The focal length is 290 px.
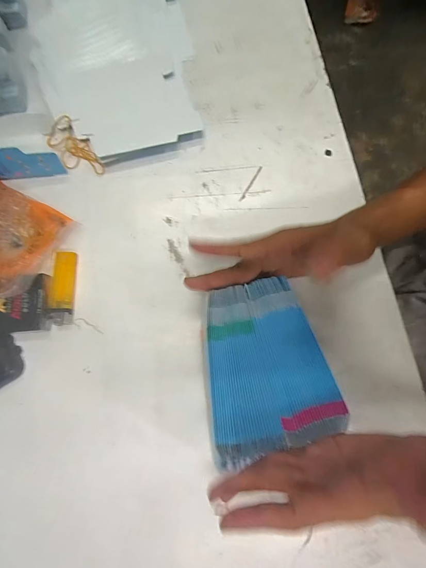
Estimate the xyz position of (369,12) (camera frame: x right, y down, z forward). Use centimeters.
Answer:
(63.5, -110.7, 119.2)

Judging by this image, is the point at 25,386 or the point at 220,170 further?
the point at 220,170

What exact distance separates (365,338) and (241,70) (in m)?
0.364

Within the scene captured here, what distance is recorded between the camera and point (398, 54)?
46.30 inches

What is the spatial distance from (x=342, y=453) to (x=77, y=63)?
51.4 centimetres

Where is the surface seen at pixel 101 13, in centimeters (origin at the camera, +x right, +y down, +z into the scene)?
(-14.2, -34.6, 37.4)

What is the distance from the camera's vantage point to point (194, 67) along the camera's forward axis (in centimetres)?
37.7

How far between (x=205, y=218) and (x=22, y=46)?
0.339 meters

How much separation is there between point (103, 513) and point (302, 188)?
0.409m

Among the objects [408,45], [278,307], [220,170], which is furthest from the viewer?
[408,45]

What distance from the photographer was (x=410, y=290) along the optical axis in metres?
0.371

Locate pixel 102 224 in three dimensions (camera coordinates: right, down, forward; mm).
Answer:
(-129, -70, 343)

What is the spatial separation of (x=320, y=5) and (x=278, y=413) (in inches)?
65.23

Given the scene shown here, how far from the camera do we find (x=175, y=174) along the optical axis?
14.04 inches

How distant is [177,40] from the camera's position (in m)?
0.378

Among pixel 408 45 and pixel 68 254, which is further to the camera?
pixel 408 45

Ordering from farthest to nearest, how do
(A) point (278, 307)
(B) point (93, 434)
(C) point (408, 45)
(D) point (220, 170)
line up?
(C) point (408, 45) > (D) point (220, 170) > (B) point (93, 434) > (A) point (278, 307)

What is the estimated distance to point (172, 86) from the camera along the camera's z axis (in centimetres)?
37.2

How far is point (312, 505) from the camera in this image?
187 mm

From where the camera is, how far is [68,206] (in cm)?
34.4

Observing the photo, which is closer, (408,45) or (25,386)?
(25,386)

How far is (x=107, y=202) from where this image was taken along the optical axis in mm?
347

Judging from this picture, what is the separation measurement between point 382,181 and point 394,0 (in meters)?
0.756
